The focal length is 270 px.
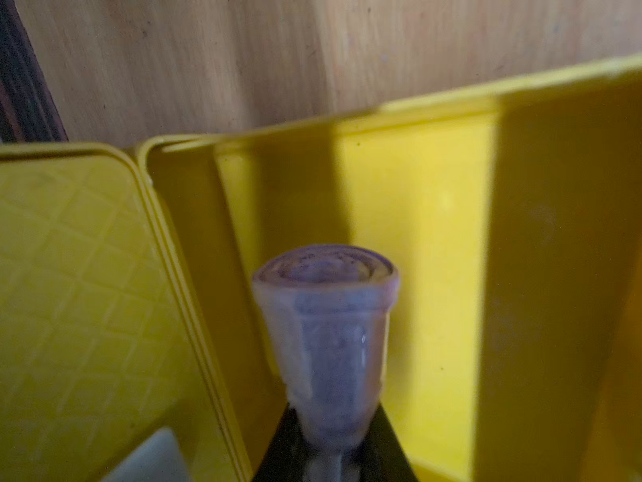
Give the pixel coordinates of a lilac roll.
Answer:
(329, 334)

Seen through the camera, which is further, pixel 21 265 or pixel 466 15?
pixel 466 15

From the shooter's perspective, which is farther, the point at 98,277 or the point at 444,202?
the point at 444,202

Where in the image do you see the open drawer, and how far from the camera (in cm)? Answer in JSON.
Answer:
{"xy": [413, 200], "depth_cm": 11.1}

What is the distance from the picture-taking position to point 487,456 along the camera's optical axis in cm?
13.2

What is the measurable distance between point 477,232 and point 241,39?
0.439 feet

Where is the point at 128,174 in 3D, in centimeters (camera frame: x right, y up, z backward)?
(-5.4, 1.7, -7.7)

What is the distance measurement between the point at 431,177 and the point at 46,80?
0.33 m

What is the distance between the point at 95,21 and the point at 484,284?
0.27 meters

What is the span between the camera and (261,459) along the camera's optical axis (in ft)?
0.20

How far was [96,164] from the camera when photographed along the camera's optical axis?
2.80 inches

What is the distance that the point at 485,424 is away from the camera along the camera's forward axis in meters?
0.13

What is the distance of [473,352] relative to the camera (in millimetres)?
118

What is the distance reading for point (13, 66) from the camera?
264mm

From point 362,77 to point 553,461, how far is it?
0.576 feet

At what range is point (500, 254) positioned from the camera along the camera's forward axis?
0.10 meters

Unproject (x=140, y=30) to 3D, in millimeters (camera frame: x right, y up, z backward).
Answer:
(-106, 116, -164)

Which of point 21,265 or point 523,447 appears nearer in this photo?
point 21,265

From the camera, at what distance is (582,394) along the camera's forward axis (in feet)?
0.33
